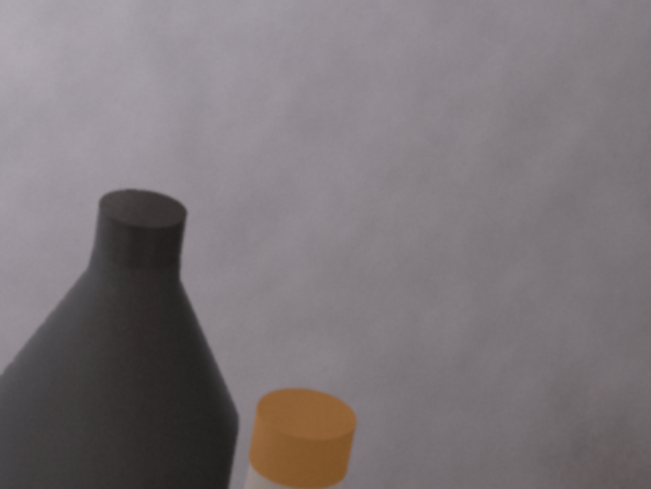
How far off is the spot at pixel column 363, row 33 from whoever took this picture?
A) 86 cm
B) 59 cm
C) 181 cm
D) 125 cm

D) 125 cm

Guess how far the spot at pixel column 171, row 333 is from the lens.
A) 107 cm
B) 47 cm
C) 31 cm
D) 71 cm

D) 71 cm

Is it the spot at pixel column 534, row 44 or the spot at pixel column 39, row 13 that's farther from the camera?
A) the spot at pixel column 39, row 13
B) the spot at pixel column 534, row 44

B) the spot at pixel column 534, row 44

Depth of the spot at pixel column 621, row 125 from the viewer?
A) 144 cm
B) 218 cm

A) 144 cm

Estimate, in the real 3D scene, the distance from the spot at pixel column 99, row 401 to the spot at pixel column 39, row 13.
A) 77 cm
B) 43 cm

B) 43 cm

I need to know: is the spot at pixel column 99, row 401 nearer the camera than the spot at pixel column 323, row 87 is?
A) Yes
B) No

A) Yes

